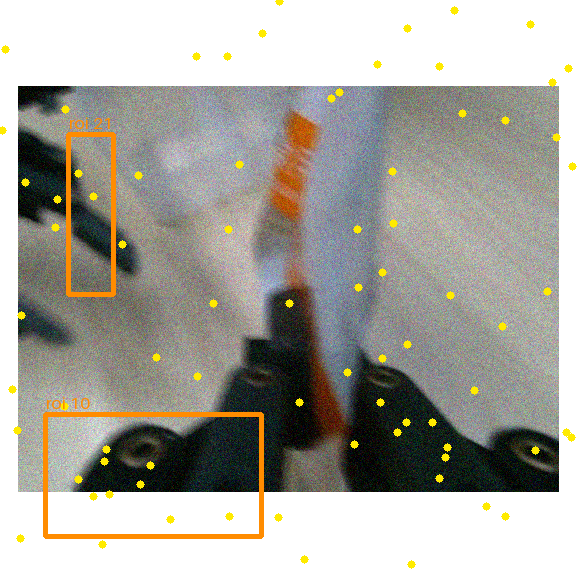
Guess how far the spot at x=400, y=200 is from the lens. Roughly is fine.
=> 30 centimetres
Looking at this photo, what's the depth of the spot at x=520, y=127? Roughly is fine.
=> 33 centimetres
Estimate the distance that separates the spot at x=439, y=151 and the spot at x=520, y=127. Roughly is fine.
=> 7 centimetres
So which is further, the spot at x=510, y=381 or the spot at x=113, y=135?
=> the spot at x=113, y=135
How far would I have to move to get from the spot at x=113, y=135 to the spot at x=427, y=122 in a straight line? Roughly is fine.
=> 30 centimetres
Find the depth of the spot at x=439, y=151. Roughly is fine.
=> 32 centimetres
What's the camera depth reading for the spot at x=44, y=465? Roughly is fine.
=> 20 centimetres
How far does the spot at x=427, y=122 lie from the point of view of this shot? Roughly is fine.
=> 35 centimetres
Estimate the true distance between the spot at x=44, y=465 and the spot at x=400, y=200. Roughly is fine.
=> 30 centimetres
